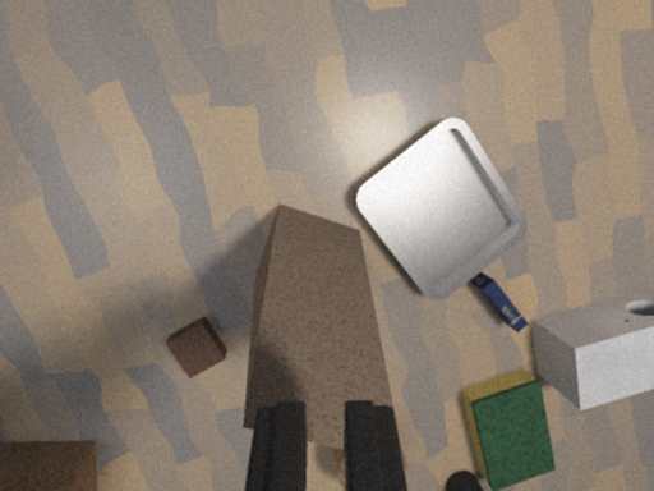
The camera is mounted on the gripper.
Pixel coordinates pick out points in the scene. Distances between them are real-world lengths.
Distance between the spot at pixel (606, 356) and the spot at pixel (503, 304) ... 8.3 cm
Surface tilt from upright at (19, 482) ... 0 deg
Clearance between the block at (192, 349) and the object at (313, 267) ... 5.1 cm
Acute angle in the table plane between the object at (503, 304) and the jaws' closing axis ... 50 deg
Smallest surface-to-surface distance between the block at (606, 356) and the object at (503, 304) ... 2.0 cm
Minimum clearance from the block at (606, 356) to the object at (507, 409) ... 1.2 cm
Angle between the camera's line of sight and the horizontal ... 75 deg
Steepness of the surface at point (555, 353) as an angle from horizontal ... 90 deg
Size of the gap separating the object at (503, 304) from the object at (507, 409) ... 5.0 cm
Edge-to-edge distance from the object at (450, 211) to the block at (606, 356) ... 8.0 cm
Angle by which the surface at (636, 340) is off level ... 0 deg
